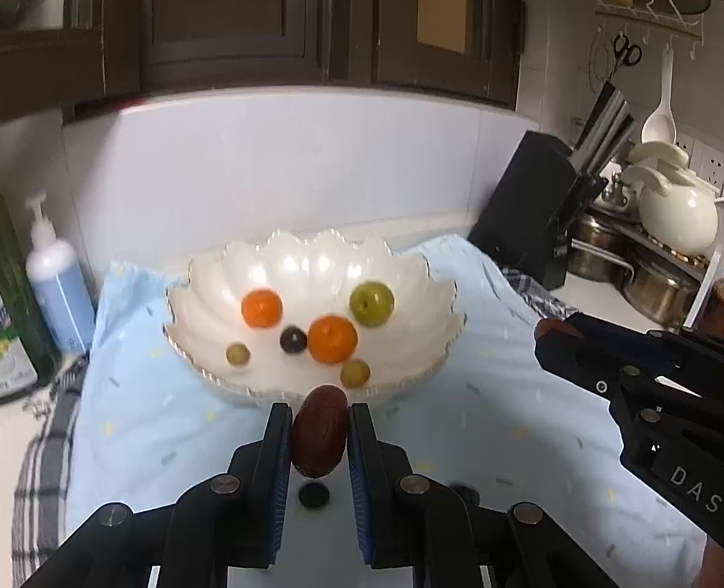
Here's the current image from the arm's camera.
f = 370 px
How far does the pump bottle at pixel (x=58, y=283) sit from the dark fruit at pixel (x=313, y=495)? Answer in inches.
About 12.0 inches, straight-line.
Depth reading at the dark grape at pixel (x=293, y=339)? Answer in inches.
13.8 inches, roughly.
hey which is further back, the red-brown date at pixel (x=319, y=432) or the white scalloped bowl at pixel (x=214, y=295)
I think the white scalloped bowl.
How far is the pump bottle at pixel (x=58, y=283) from where the picture was taken? Answer in inches.
Around 10.7 inches.
checking depth order, the large green fruit at pixel (x=372, y=302) or the light blue cloth at pixel (x=141, y=429) nearer the camera?
That would be the light blue cloth.
For this image, is the black knife block at pixel (x=536, y=210) less than 44 inches away from the camera? Yes or no?
yes
